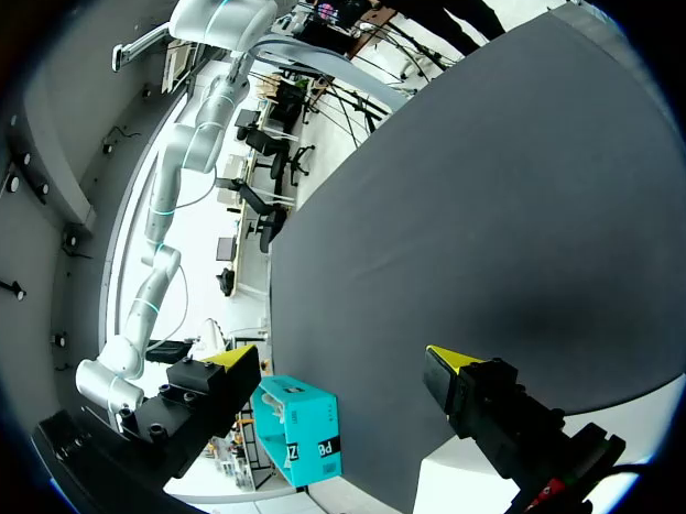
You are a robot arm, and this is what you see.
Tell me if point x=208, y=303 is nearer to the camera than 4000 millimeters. yes
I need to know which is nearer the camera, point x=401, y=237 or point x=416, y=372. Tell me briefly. Between point x=401, y=237 and point x=416, y=372, the one closer to the camera is point x=416, y=372.
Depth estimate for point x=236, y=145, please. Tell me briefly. The camera is separated from point x=236, y=145 by 3814 millimeters.
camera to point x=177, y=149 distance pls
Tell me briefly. In camera coordinates, point x=177, y=149 has a depth of 459 millimeters.
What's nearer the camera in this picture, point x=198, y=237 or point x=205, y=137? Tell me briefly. Looking at point x=198, y=237 and point x=205, y=137, the camera sits closer to point x=205, y=137.
